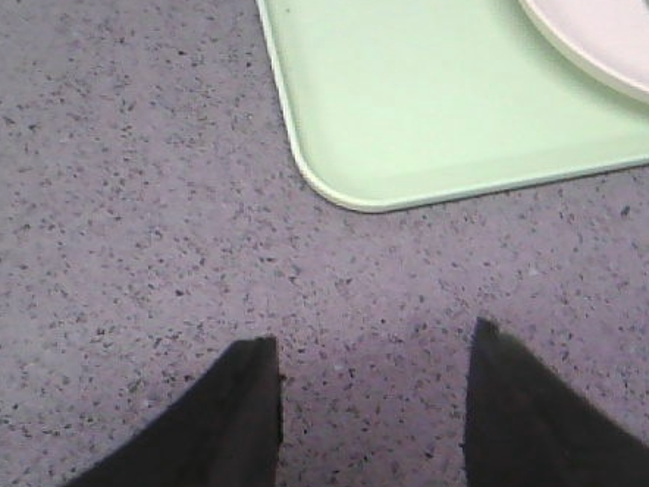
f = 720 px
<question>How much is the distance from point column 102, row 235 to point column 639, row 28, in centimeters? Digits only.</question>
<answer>27.0</answer>
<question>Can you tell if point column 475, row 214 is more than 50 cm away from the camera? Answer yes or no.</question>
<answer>no</answer>
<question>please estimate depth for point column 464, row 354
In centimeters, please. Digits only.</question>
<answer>28.2</answer>
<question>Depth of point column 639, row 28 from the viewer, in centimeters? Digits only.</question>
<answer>34.5</answer>
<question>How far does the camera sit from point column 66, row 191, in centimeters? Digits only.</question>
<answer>30.7</answer>
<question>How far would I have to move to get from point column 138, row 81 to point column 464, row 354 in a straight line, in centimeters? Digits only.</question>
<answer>18.9</answer>
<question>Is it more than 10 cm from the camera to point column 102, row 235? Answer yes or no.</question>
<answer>yes</answer>
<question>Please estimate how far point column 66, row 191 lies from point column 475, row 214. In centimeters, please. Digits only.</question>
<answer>17.2</answer>
